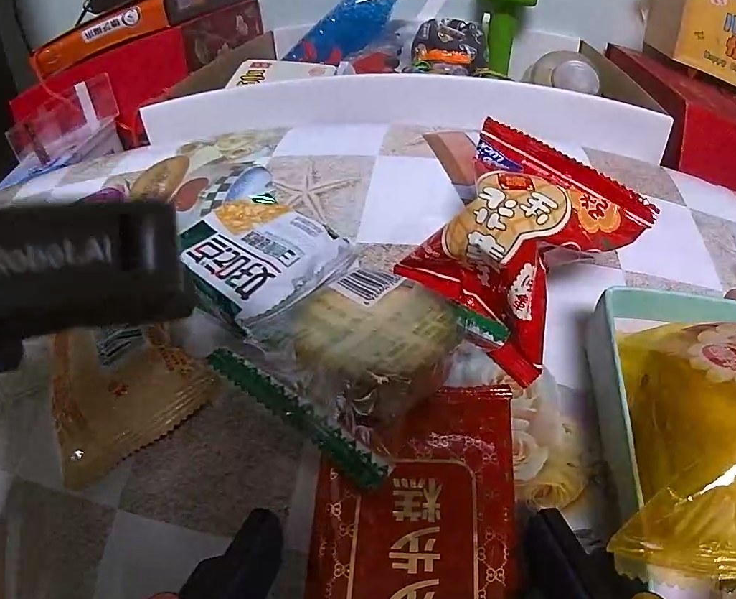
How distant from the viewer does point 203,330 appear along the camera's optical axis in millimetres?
165

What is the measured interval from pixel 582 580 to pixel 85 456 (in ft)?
0.494

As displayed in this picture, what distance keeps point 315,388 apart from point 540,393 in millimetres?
76

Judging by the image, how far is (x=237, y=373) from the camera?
0.129 m

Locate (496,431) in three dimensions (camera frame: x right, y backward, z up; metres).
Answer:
(0.037, -0.118, -0.037)

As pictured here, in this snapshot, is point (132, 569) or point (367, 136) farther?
point (367, 136)

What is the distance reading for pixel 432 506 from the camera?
10.3 cm

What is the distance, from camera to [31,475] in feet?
0.419

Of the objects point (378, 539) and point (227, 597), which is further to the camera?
point (378, 539)

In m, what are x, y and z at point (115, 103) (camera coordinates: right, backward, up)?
(-0.286, -0.413, 0.241)

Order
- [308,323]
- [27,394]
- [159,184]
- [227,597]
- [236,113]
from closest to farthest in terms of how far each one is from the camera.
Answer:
[227,597] < [308,323] < [27,394] < [159,184] < [236,113]

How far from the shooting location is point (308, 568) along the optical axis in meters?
0.096

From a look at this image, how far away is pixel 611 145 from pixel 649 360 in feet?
0.724

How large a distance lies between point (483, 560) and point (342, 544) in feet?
0.118

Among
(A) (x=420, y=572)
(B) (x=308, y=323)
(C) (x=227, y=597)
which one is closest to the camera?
(C) (x=227, y=597)

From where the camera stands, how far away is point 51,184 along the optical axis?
0.907ft

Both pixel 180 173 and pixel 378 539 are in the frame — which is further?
pixel 180 173

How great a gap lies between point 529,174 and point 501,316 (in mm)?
51

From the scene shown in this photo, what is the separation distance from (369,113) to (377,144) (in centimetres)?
5.7

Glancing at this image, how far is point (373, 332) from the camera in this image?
0.132 m

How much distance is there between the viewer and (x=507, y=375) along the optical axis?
0.144 meters

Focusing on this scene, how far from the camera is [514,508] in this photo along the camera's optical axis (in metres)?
0.101

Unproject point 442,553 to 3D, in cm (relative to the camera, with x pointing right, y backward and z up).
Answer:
(1.8, -9.4, -6.1)
